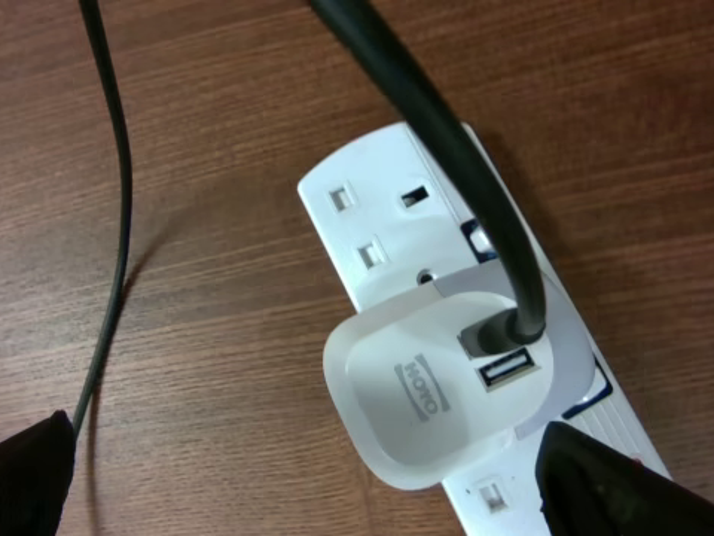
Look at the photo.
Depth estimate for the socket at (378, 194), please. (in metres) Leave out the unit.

0.17

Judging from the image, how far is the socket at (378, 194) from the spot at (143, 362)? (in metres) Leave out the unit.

0.12

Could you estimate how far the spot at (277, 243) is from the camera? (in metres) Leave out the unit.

0.20

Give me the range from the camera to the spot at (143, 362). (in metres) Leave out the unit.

0.20

